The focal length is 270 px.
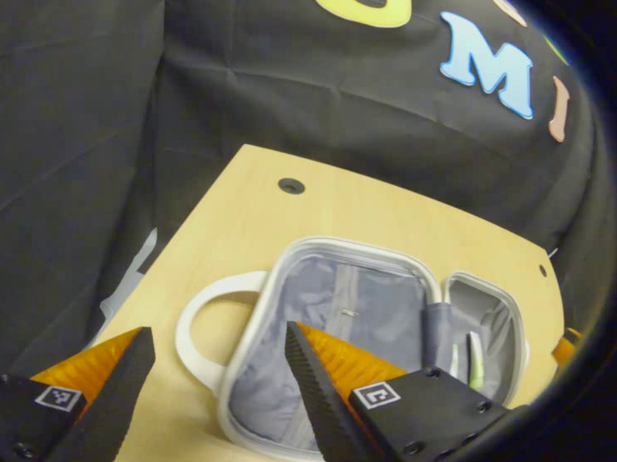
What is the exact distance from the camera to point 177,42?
24.50 inches

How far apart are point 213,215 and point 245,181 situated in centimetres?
14.1

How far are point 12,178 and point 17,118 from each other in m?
0.16

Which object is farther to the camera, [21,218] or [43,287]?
[43,287]

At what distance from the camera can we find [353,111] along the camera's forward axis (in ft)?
2.43

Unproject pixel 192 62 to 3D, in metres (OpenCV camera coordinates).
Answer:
(-0.345, -0.668, 0.676)

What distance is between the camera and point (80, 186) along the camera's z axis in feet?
1.68

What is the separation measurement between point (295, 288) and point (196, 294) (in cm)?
12.5

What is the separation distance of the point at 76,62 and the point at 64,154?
0.29m

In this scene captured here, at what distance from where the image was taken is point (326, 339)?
130mm

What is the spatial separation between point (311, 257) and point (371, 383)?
10.25 inches

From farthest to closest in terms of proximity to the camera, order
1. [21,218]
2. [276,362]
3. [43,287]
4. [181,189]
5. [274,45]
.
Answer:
1. [181,189]
2. [274,45]
3. [43,287]
4. [21,218]
5. [276,362]

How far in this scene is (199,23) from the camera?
1.902 ft

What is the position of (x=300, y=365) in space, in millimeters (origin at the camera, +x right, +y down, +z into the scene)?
(1, 76, 118)

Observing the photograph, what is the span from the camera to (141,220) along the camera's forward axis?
3.044ft

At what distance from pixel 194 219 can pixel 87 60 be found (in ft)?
1.88

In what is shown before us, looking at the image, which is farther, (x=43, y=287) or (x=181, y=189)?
(x=181, y=189)

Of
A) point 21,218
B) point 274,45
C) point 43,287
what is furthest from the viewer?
point 274,45

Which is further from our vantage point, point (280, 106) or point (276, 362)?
point (280, 106)

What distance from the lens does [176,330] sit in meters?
0.24

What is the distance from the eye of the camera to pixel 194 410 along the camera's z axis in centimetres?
19.4

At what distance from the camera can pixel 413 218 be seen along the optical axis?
610mm

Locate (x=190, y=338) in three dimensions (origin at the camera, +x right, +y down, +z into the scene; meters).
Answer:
(-0.123, 0.143, 0.257)
